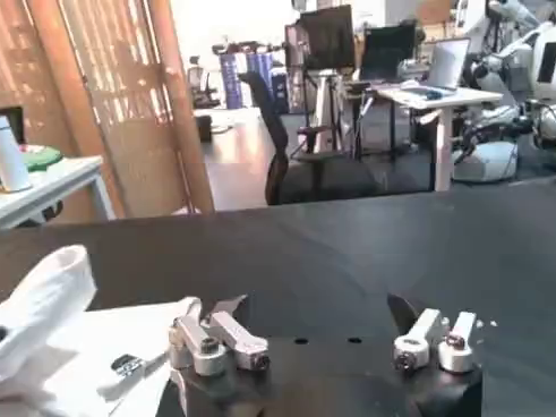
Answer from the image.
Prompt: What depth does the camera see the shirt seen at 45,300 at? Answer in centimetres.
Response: Its depth is about 32.6 centimetres.

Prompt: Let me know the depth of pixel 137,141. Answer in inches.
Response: About 95.8 inches.

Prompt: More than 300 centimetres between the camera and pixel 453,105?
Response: no

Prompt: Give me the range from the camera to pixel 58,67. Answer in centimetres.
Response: Somewhere near 228.4 centimetres.

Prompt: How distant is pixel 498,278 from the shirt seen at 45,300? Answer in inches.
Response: Just about 18.2 inches.

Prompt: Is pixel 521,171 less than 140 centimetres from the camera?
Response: no

